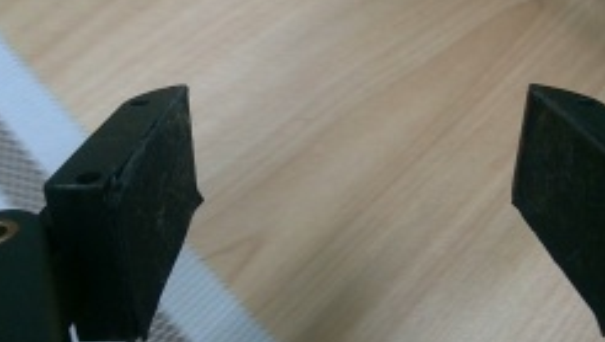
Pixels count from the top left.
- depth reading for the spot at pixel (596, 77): 7 inches
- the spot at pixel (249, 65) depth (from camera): 7 inches
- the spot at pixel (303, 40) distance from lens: 7 inches
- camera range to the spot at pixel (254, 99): 6 inches
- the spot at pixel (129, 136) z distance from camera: 3 inches
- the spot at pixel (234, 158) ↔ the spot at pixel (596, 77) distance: 5 inches
